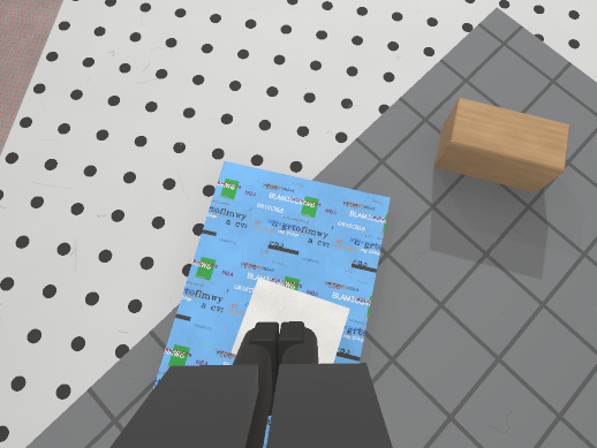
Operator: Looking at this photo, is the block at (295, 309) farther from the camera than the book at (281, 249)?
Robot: nope
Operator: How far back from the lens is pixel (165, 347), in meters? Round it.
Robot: 0.33
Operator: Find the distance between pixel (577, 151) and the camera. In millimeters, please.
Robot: 364
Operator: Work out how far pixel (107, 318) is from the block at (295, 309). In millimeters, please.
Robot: 152
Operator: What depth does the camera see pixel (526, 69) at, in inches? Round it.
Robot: 15
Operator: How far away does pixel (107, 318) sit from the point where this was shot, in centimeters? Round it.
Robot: 33
